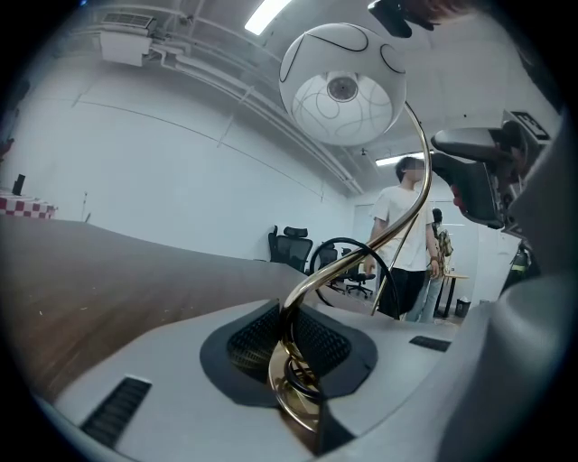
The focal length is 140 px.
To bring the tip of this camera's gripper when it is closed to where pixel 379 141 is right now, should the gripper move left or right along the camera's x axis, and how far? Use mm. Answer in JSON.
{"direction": "right", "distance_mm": 1981}

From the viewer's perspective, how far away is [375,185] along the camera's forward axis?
3297mm

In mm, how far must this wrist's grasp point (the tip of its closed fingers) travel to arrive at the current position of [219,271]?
344

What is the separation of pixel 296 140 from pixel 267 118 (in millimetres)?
596

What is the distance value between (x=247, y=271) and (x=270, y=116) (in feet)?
7.03

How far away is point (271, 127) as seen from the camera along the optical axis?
206.3cm

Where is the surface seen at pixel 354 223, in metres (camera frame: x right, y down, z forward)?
(1.840, -0.235, 3.609)

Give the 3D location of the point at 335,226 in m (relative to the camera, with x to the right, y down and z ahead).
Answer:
(1.212, -0.124, 3.441)

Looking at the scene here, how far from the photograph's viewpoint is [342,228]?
3.71m

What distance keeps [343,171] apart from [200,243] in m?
2.96

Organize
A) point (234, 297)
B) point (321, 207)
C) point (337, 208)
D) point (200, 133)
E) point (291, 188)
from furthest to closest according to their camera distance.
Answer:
point (337, 208)
point (321, 207)
point (291, 188)
point (200, 133)
point (234, 297)

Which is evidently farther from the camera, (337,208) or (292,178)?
(337,208)

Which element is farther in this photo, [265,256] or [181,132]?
[265,256]

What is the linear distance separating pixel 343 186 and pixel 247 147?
290.7cm

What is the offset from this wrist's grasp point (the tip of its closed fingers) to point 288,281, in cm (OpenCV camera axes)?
(-0.9, 10.3, 29.7)

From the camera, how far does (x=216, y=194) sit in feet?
5.27

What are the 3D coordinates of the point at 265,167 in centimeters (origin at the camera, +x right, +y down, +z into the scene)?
(-38.4, -103.4, 204.7)

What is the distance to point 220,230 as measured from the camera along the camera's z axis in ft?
5.51

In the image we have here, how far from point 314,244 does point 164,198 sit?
2.69 meters

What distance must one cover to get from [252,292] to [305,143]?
2.45 metres

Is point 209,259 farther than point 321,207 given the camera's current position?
No

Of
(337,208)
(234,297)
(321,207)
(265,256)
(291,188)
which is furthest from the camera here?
(337,208)

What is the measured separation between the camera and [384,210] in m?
0.96

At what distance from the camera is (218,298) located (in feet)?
0.71

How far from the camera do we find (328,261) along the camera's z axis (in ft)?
8.87

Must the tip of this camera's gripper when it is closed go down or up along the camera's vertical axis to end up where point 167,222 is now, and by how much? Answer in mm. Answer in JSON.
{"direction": "up", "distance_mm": 160}

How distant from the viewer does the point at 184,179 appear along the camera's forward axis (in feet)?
4.38
